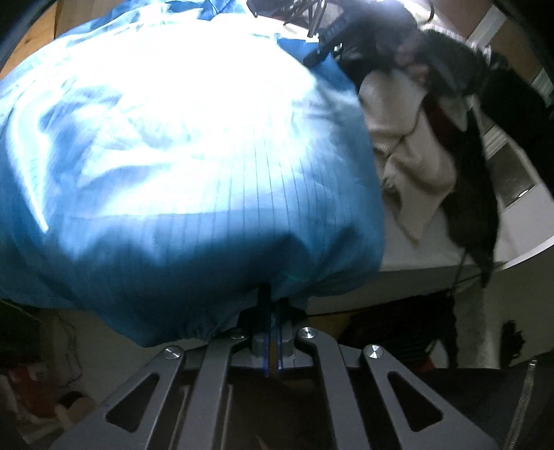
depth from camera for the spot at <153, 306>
80 millimetres
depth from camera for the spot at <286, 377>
66 millimetres
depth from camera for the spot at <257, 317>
84 millimetres
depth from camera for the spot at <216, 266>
77 millimetres
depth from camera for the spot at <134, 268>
66 millimetres
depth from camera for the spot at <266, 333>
77 millimetres
